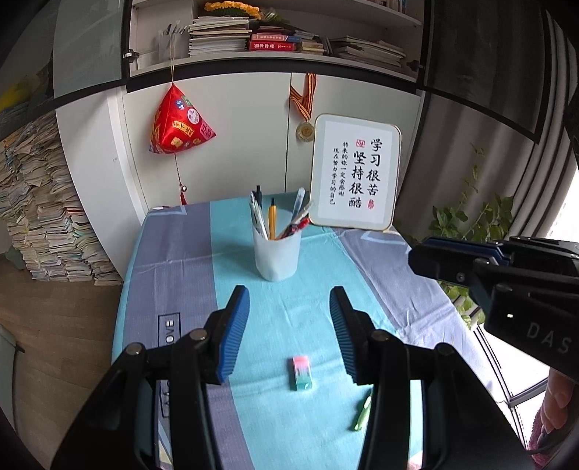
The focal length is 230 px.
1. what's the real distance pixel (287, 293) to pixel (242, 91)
0.567 m
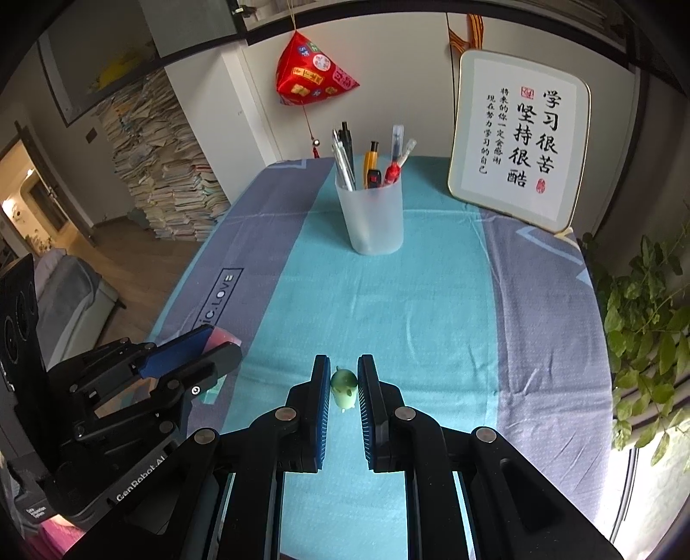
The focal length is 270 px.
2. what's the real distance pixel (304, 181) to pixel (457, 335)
0.375 m
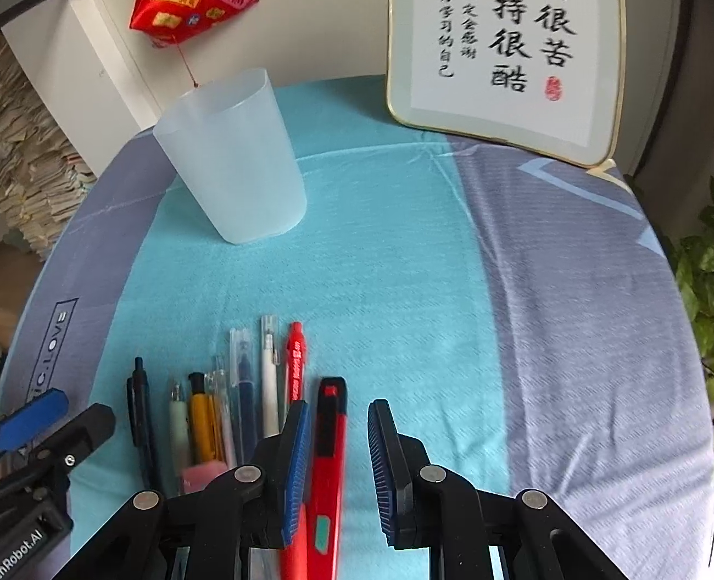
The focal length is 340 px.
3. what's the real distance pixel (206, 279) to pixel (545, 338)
0.205 m
